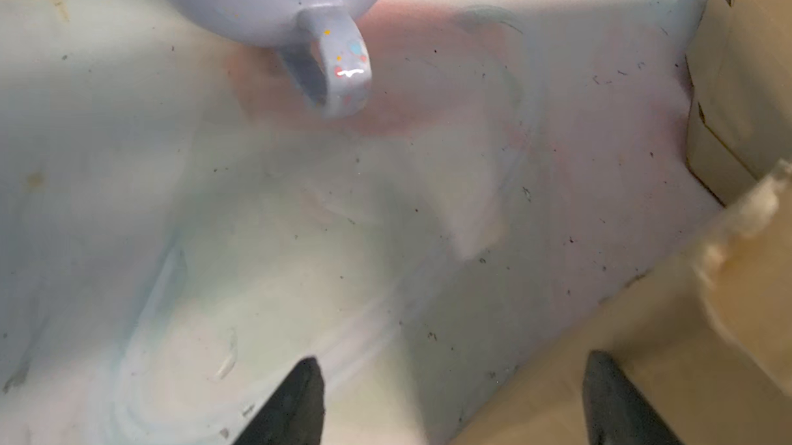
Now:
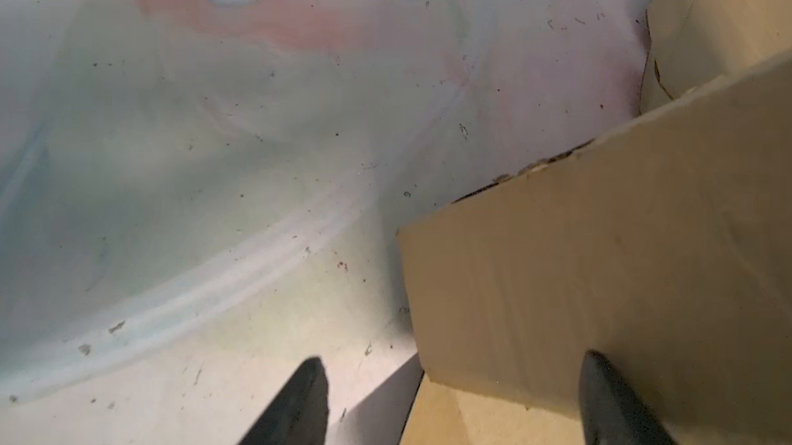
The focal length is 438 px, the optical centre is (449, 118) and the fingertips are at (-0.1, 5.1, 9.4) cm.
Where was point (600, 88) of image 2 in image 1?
[648, 136]
